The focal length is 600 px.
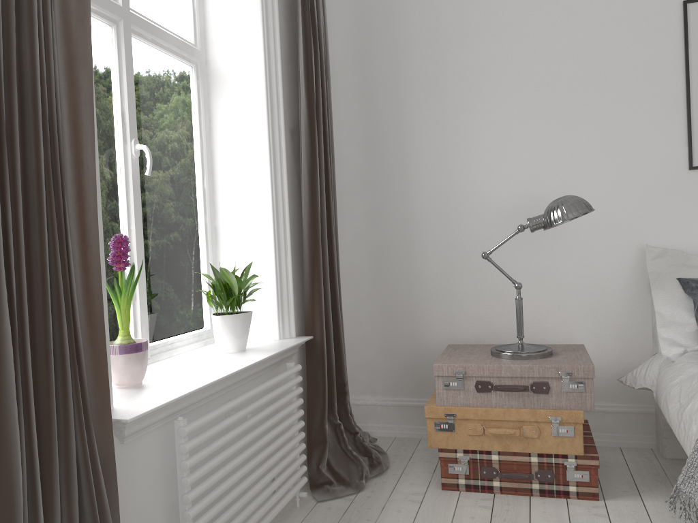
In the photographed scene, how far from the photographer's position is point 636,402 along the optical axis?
3.03m

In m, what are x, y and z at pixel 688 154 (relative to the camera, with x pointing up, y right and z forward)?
(0.52, 1.64, 2.92)

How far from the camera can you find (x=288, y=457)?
7.82 ft

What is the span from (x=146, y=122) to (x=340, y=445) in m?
1.66

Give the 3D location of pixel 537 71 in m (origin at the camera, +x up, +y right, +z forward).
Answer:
(0.98, 0.97, 3.11)

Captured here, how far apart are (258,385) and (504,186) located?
1742 mm

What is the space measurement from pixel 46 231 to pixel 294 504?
5.64 ft

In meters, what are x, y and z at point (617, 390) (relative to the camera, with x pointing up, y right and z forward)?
(-0.65, 1.36, 3.06)

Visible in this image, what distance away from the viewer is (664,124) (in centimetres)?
295

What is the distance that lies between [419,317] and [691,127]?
164 centimetres

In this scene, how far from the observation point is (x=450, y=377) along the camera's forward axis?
2.59 meters

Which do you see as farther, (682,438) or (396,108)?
(396,108)

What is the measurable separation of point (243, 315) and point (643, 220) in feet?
6.60

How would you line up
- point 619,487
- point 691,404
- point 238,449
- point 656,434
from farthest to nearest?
point 656,434 → point 619,487 → point 691,404 → point 238,449

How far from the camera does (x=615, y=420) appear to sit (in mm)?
3058

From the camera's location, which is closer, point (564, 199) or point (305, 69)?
point (564, 199)

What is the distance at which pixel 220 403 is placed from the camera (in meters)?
2.10

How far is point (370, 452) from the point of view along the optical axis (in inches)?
113

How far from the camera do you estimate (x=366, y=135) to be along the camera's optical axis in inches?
133

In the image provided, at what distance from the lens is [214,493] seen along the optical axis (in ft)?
5.99

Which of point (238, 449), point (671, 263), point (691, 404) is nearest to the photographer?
point (238, 449)

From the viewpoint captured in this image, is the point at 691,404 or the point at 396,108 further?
the point at 396,108

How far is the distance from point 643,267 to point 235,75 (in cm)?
217
